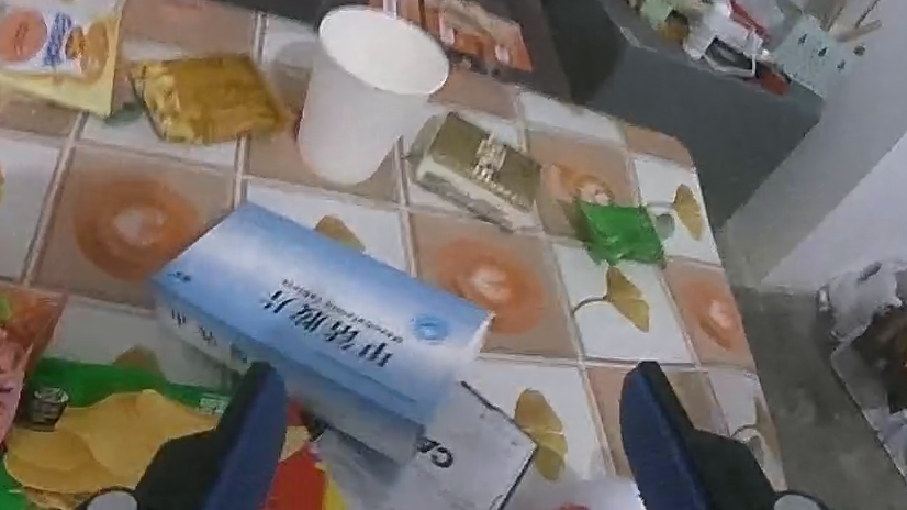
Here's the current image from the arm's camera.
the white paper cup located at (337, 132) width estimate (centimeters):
6
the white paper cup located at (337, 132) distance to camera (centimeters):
36
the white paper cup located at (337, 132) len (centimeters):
10
